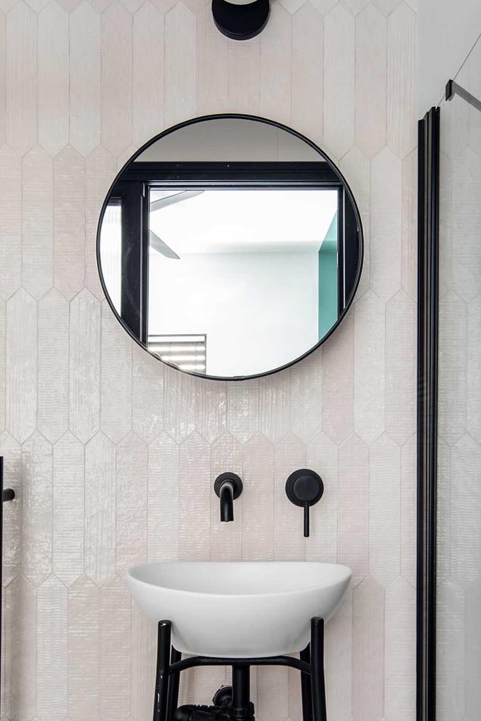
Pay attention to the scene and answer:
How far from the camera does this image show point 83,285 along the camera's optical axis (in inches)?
70.6

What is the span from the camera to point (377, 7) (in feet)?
6.13

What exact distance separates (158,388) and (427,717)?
870 mm

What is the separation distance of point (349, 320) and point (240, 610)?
72cm

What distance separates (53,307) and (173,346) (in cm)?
27

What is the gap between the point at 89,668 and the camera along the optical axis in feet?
5.57

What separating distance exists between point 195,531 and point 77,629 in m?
0.32

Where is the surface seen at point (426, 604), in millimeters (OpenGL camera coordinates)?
(377, -497, -1666)

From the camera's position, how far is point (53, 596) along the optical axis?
1.72m

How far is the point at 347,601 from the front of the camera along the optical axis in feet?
5.65

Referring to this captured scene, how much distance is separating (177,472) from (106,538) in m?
0.21

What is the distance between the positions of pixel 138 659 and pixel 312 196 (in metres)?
1.03

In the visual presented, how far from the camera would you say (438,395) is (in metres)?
1.65

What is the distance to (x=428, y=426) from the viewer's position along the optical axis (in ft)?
5.58

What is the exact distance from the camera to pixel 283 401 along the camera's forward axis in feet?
5.82

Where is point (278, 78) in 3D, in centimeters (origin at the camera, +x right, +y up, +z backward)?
(8, 58, -185)

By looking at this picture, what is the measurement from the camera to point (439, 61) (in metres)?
1.71

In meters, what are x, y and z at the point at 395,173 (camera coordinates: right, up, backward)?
(0.32, 0.39, -1.83)
